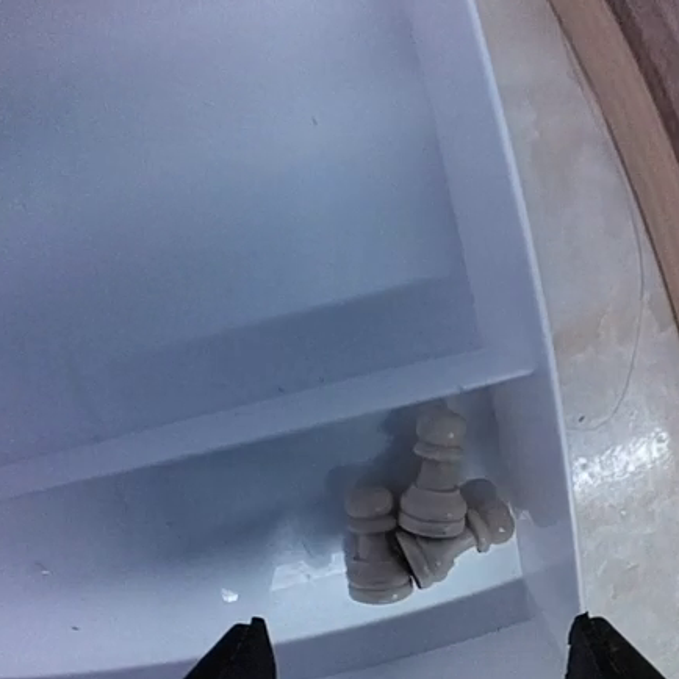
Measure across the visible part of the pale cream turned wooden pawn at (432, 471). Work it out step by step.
True span ≈ 3.0 cm
Edges: (432, 407), (432, 537)
Apparent span = 537 − 407 = 130 px
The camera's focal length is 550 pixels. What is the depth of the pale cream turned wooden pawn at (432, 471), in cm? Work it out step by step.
Distance = focal length × true span / apparent span = 550 × 3.0 / 130 = 12.7 cm
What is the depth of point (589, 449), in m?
0.14
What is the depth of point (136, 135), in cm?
10.9
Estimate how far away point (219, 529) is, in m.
0.13
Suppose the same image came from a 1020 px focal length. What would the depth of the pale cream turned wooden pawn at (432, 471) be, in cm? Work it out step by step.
Distance = focal length × true span / apparent span = 1020 × 3.0 / 130 = 23.5 cm
